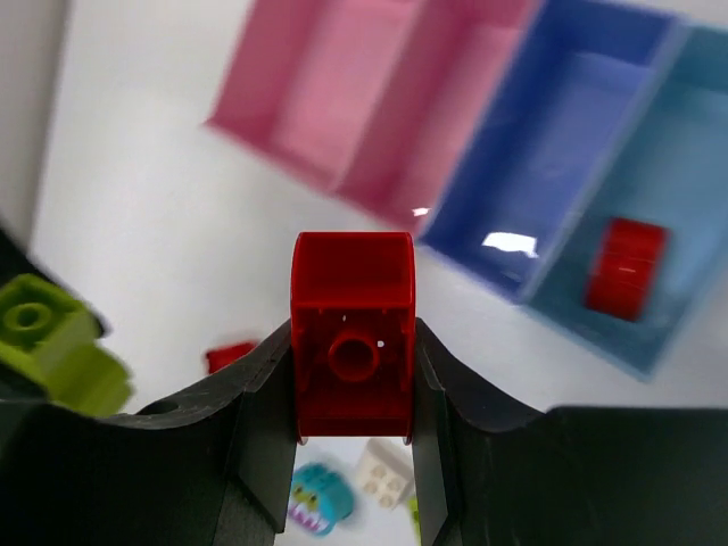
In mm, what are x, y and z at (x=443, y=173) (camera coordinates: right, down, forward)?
(54, -75, 347)

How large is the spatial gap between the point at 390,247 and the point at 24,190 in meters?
0.749

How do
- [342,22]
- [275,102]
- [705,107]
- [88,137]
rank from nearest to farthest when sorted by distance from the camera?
[705,107] < [342,22] < [275,102] < [88,137]

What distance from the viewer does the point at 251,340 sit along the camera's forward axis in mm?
443

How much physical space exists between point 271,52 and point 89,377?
305mm

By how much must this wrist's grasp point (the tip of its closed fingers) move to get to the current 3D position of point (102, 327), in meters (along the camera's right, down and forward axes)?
(-0.128, 0.009, 0.069)

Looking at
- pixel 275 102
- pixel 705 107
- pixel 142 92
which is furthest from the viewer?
pixel 142 92

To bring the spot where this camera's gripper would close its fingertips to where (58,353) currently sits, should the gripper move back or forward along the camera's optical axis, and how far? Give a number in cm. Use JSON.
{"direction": "forward", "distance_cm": 4.1}

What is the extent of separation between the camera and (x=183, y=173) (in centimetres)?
49.8

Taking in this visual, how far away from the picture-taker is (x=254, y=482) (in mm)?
81

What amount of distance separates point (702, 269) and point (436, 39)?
0.757ft

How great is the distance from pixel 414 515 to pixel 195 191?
38.8 cm

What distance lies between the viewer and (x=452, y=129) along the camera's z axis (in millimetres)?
345

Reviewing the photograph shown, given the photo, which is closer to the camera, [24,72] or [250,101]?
[250,101]

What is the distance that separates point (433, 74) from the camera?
13.27 inches

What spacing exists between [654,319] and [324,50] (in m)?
0.343

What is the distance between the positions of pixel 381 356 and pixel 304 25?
0.378 metres

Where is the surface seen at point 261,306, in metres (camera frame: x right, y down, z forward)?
(-0.111, 0.036, 0.439)

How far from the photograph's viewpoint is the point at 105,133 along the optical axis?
1.883 feet

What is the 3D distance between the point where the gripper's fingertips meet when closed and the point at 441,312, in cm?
20.9

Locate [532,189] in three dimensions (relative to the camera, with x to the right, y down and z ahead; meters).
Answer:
(0.112, -0.057, 0.315)

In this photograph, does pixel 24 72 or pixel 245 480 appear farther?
pixel 24 72

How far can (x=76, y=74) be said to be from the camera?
1.996 ft

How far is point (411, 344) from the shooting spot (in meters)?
0.115

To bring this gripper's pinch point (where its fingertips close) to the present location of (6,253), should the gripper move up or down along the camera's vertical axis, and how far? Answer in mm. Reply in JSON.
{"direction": "up", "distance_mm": 27}

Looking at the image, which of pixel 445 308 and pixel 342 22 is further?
pixel 342 22

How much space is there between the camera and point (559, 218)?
30.6 centimetres
